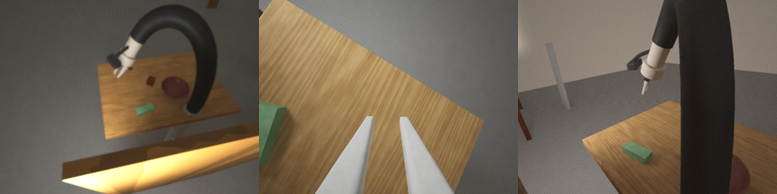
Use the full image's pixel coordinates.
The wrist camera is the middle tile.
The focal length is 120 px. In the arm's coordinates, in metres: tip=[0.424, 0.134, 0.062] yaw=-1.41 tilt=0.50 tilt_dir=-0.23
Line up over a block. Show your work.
Block: pixel (268, 129)
Spot straight below the gripper: (372, 107)
Error right in the picture ~ -0.168 m
Error up in the picture ~ -0.035 m
Picture right, in the arm's axes = (cos(yaw), sin(yaw)) = (cos(-1.41), sin(-1.41)) = (0.160, -0.987)
Picture up, in the arm's axes = (-sin(yaw), cos(yaw)) = (0.987, 0.160)
Move = error right * picture right + error up * picture up = -0.168 * (0.160, -0.987) + (-0.035) * (0.987, 0.160) = (-0.061, 0.160) m
Target = tip + move = (0.424, 0.134) + (-0.061, 0.160) = (0.363, 0.294) m
Length of the move = sqrt((-0.061)**2 + 0.160**2) = 0.171 m
Already lined up (within 0.02 m)? 0.171 >= 0.02, so no
